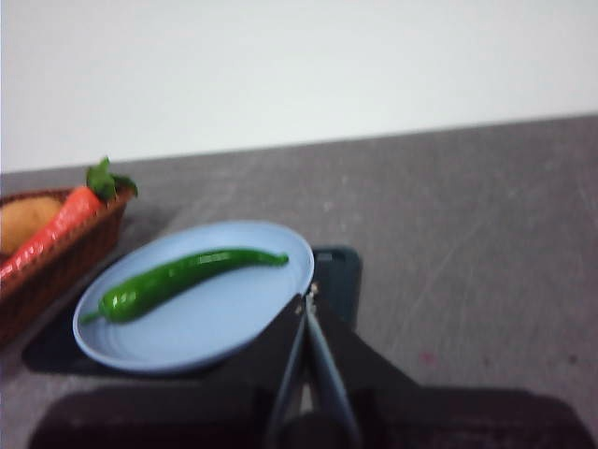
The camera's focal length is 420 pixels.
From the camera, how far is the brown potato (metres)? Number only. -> 0.472
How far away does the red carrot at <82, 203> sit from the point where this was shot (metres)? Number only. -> 0.472
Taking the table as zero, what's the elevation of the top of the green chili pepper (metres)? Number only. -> 0.035
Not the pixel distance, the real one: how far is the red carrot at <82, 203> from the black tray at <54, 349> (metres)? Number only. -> 0.180
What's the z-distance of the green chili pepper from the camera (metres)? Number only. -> 0.351
